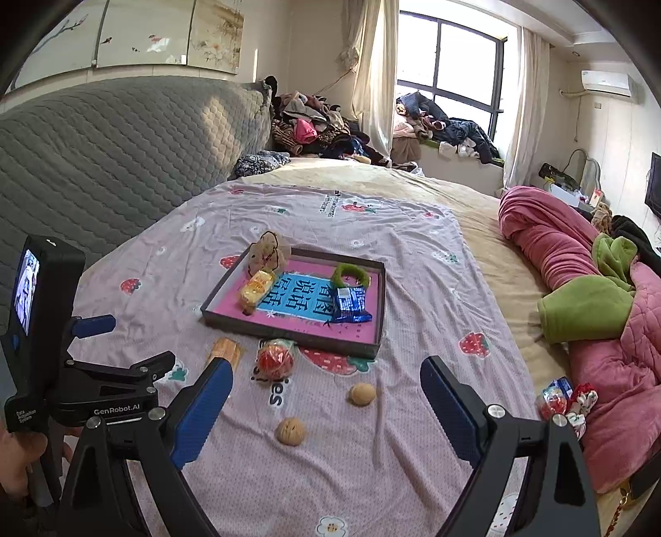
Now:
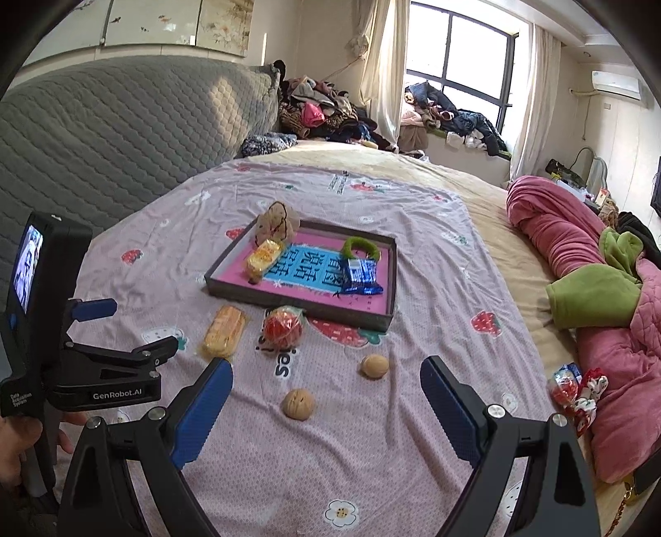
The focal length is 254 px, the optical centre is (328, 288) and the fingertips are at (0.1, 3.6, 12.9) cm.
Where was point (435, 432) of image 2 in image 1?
[419, 453]
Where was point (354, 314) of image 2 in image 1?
[343, 343]
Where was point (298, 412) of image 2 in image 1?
[290, 439]
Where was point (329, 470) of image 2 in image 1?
[320, 490]
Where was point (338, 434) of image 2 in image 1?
[328, 458]
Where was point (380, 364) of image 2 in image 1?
[367, 393]
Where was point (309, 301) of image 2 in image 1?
[300, 332]
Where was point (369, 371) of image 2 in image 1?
[356, 400]
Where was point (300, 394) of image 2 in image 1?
[292, 423]
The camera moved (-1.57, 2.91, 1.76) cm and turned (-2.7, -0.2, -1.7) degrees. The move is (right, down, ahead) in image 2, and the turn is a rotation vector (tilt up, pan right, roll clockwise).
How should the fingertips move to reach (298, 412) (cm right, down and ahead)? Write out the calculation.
Match in image 1: (290, 439)
Lens distortion: too large to triangulate
Depth by eye ≈ 23.8 cm
Right of the camera ≈ -3.1 cm
Down from the camera ≈ 12.7 cm
From the fingertips = (right, down, depth) − fingertips = (-3.1, 12.7, 23.8) − (0.1, 3.6, 12.9) = (-3.2, 9.1, 10.9) cm
If I closed now, would that point be between the fingertips? no
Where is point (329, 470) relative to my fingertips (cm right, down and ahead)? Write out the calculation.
Match in image 1: (320, 490)
Lens distortion: too large to triangulate
Depth by eye ≈ 20.3 cm
Right of the camera ≈ 0.1 cm
Down from the camera ≈ 17.8 cm
From the fingertips = (right, down, depth) − fingertips = (0.1, 17.8, 20.3) − (0.1, 3.6, 12.9) = (0.0, 14.2, 7.4) cm
If I closed now, would that point be between the fingertips? no
